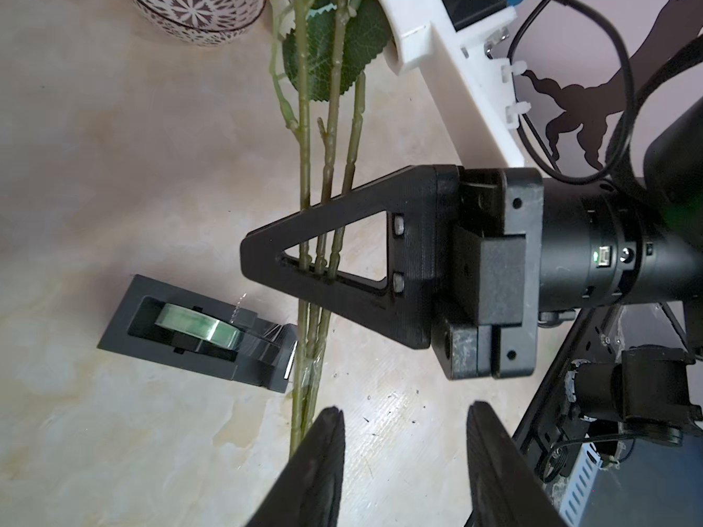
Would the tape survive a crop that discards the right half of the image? Yes.
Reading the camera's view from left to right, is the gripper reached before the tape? No.
